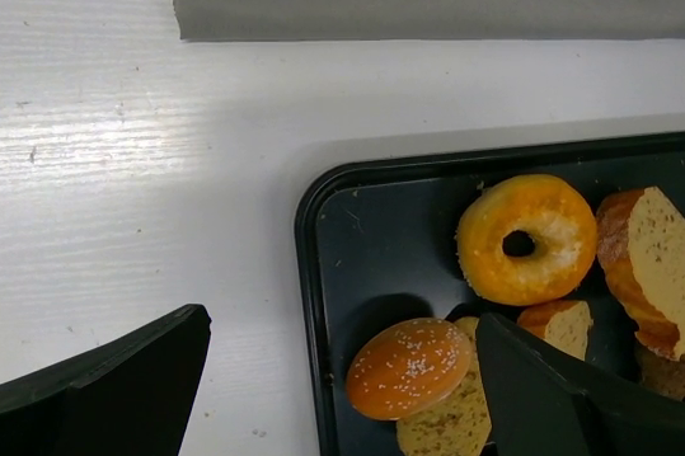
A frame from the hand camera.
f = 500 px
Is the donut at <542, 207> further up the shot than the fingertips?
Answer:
yes
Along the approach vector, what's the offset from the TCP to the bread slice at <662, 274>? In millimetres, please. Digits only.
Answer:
120
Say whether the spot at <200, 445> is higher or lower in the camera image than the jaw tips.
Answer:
lower
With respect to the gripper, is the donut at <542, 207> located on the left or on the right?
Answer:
right
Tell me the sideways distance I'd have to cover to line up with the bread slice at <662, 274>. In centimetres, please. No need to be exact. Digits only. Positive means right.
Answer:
20
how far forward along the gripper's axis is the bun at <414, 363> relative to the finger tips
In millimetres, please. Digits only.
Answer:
60
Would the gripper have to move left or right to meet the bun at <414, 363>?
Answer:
right
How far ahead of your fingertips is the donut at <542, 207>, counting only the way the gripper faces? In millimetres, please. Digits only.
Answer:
138
